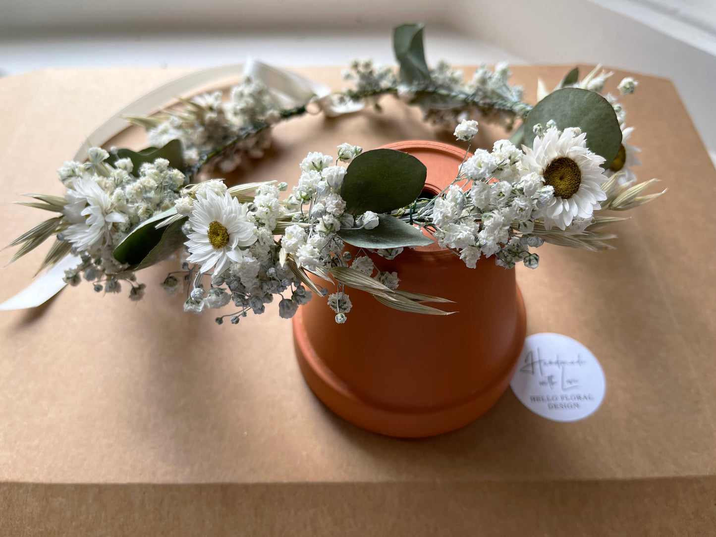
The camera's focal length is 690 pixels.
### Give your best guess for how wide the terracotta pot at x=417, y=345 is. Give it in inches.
3.5in

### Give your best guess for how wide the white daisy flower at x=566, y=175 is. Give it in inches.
1.2in

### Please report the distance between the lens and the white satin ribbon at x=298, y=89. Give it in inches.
16.0in

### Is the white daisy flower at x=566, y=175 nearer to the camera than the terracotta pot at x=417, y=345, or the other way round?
The white daisy flower

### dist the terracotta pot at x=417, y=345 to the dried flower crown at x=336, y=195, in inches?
2.9in

